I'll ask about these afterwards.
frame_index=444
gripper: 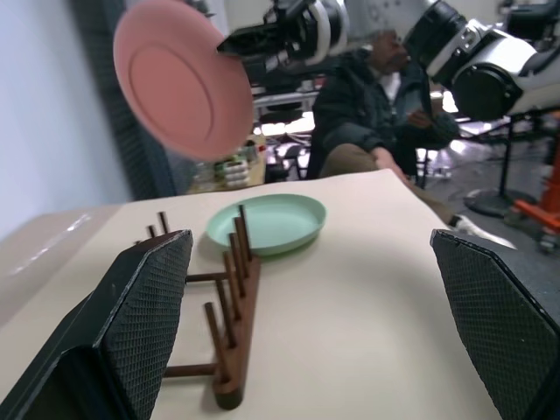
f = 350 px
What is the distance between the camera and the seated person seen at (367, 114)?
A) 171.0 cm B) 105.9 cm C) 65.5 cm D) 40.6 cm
B
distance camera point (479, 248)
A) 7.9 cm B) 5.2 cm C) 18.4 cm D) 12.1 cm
A
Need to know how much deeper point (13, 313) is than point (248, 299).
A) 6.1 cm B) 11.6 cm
A
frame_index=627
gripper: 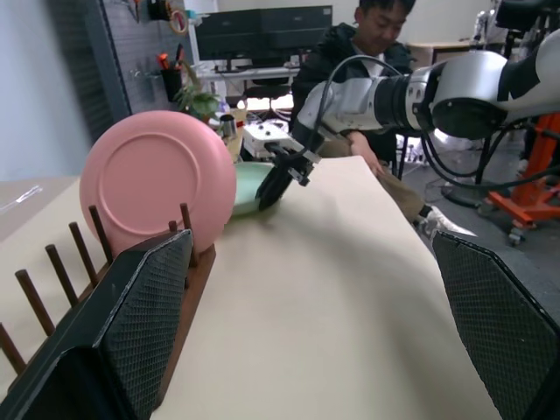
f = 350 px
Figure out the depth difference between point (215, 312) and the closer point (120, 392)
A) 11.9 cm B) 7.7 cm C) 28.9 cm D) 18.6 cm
C
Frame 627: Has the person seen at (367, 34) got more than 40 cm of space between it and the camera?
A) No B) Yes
B
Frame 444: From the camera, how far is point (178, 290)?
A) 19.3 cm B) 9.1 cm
B
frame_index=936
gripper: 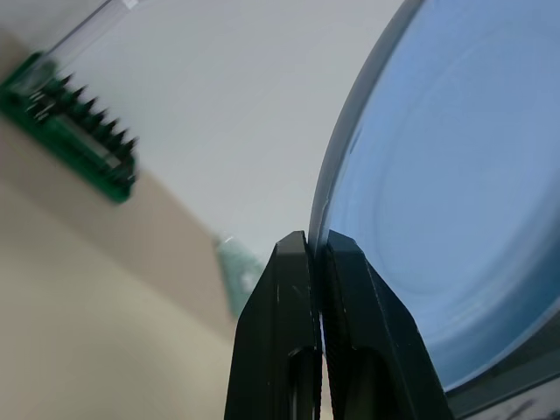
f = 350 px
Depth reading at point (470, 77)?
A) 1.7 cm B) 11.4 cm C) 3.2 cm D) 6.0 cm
B
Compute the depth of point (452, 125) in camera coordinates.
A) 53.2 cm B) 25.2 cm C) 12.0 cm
C
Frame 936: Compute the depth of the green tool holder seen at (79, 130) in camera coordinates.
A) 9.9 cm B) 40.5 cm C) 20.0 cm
B
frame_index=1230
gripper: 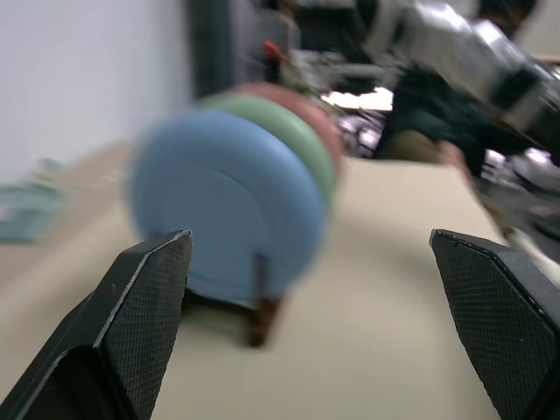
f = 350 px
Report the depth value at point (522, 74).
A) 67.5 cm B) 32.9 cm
B
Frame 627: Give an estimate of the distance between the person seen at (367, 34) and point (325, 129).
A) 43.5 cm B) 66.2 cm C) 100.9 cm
B
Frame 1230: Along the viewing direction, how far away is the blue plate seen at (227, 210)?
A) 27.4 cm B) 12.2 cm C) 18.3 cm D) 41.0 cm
A
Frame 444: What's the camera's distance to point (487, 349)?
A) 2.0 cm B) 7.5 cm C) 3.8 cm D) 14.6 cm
B
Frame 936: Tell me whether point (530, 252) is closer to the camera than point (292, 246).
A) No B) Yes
A
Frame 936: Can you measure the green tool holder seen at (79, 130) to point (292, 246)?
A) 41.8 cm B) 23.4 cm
A
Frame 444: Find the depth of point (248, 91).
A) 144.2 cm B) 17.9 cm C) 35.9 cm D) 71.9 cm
C
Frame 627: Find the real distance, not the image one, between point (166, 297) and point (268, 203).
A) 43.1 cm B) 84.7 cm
A
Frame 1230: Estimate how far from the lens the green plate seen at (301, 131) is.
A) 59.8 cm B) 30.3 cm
B
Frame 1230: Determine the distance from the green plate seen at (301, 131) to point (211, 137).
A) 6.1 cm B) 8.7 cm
B
